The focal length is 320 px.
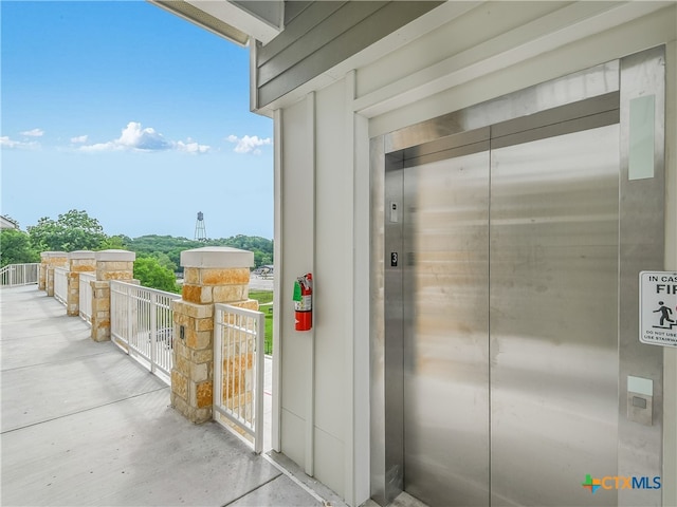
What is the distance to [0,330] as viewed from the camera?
5.92 metres

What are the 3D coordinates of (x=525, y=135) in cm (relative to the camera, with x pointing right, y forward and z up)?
(93, 159, 59)

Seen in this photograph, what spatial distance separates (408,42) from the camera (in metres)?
1.62

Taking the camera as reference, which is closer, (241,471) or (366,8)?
(366,8)

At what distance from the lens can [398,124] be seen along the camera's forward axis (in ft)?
5.96

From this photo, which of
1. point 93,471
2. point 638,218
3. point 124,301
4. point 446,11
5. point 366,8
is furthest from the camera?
point 124,301

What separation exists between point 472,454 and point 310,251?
1.55 metres

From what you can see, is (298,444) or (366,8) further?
(298,444)

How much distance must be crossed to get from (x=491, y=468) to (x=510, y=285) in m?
1.00

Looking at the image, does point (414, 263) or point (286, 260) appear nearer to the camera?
point (414, 263)

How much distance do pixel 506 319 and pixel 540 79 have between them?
1.12 meters

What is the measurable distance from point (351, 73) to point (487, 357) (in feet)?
5.90

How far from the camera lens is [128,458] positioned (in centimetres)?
232

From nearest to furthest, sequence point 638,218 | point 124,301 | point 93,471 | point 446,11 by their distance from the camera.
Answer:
point 638,218, point 446,11, point 93,471, point 124,301

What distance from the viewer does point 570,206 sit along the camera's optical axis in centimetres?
147

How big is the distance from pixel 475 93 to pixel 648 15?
1.91 feet

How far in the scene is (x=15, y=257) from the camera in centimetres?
1681

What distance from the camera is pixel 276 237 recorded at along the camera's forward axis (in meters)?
2.47

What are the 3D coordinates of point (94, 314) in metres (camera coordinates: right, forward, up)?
(-4.00, 5.24, -1.00)

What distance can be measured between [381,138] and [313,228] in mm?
727

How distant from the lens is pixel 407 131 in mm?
1775

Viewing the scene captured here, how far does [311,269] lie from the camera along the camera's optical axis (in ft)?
7.26

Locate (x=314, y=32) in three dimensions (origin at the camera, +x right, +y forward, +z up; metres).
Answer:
(-0.15, 1.95, 1.36)
